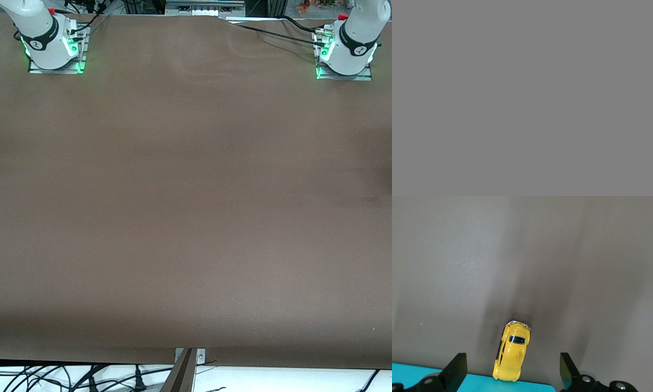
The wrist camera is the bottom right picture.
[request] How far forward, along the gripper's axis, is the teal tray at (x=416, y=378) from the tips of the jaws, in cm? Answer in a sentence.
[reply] Counting only the direction the gripper points, the teal tray at (x=416, y=378) is ahead of the jaw tips by 6.6 centimetres.
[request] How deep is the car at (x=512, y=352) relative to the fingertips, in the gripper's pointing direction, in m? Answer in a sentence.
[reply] The approach-axis offset between the TCP and the car at (x=512, y=352) is 0.081 metres.
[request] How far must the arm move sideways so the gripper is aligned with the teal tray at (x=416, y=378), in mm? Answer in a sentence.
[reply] The left/right displacement of the teal tray at (x=416, y=378) relative to the tool tip is 151 millimetres to the left.
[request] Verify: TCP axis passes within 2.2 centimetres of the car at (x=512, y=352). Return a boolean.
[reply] False
